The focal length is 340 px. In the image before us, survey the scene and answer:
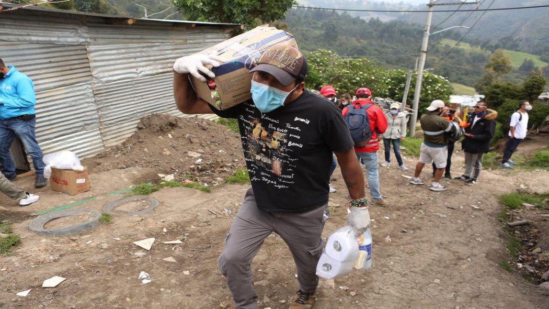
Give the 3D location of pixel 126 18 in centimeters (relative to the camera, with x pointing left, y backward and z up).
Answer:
(285, -659, 262)

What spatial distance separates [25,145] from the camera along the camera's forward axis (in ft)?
16.7

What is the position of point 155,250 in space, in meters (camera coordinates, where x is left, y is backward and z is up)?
(1.25, -3.60, -1.01)

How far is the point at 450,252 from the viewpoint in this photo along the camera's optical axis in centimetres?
412

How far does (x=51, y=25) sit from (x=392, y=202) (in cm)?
658

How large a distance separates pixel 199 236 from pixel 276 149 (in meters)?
2.21

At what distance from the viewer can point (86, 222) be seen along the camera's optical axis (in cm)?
395

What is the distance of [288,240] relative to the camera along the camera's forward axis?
243 cm

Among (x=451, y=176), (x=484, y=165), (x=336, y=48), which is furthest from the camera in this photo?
(x=336, y=48)

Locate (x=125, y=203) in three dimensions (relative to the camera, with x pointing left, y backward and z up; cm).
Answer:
(207, -479, -69)

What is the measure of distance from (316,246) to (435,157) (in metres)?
4.77

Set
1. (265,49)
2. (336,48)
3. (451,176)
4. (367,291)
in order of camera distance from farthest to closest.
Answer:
1. (336,48)
2. (451,176)
3. (367,291)
4. (265,49)

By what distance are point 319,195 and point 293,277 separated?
4.26ft

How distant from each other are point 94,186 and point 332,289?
4163mm

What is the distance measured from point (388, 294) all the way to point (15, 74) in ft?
18.1

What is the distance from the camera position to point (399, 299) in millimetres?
3031

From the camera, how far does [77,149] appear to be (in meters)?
6.43

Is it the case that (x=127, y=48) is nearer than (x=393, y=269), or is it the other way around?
(x=393, y=269)

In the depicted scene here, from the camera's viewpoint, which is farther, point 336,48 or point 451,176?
point 336,48

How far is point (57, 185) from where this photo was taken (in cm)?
510

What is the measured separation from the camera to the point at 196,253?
3615 mm

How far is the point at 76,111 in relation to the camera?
6352 mm
